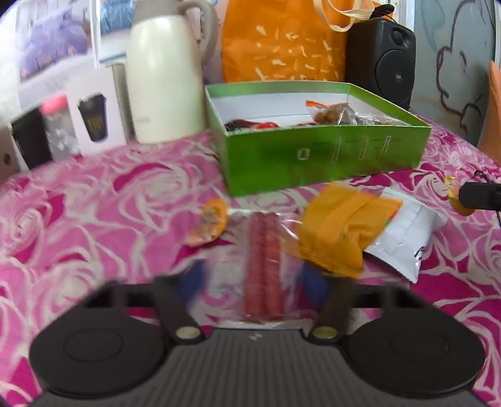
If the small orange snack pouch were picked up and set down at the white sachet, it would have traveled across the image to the right.
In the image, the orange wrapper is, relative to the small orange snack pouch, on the right.
